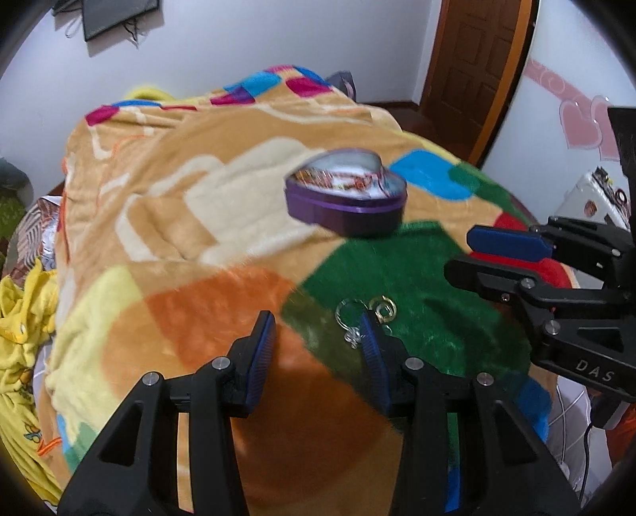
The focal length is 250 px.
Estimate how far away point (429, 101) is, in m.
1.63
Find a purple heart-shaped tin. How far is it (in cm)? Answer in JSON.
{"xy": [347, 200], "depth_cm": 17.4}
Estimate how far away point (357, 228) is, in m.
0.19
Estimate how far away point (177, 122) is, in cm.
40.1
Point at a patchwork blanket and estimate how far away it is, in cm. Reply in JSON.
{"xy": [167, 198], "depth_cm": 21.3}
